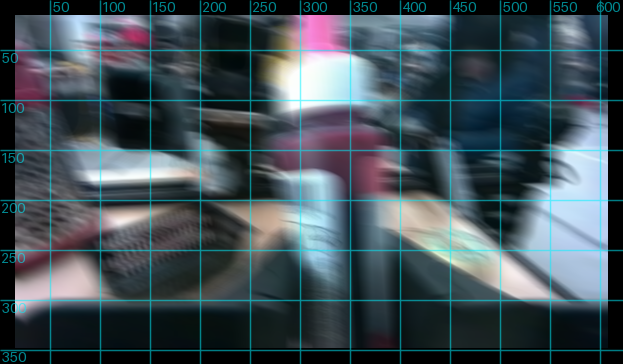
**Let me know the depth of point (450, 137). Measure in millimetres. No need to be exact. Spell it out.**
Five hundred fifty-seven millimetres.

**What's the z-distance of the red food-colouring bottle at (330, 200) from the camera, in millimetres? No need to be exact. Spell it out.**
Seventy-four millimetres.

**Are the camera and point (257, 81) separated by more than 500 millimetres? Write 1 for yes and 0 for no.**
0

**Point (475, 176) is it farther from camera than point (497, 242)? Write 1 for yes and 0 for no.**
1

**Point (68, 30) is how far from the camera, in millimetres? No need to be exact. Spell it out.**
Four thousand forty-nine millimetres.

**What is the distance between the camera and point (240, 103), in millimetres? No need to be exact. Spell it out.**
Two hundred forty-six millimetres.

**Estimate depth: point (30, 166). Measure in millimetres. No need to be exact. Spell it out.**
Three hundred forty-six millimetres.

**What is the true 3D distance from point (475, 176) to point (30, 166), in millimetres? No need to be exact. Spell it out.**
Seven hundred twenty-one millimetres.

